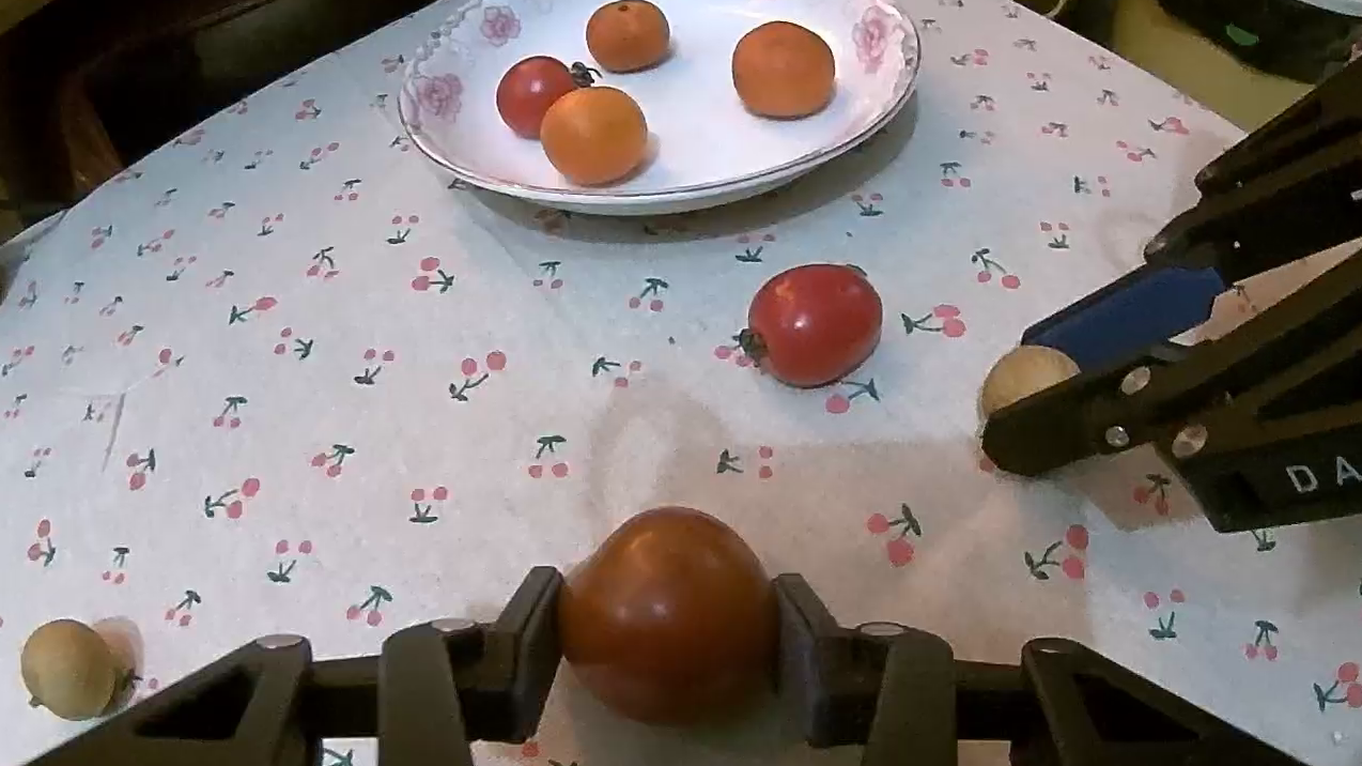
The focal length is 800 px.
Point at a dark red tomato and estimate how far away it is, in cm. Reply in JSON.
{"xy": [667, 614], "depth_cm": 12.8}
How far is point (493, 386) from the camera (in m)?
0.213
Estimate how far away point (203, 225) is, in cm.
27.6
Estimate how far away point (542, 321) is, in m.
0.224
